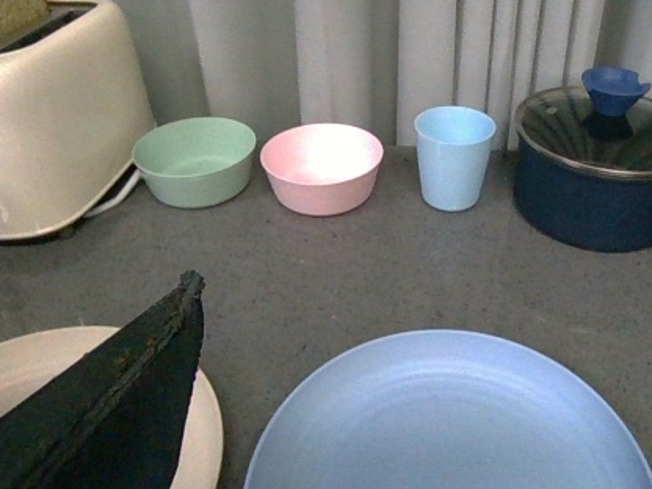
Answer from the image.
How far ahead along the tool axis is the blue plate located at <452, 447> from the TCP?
About 0.165 m along the axis.
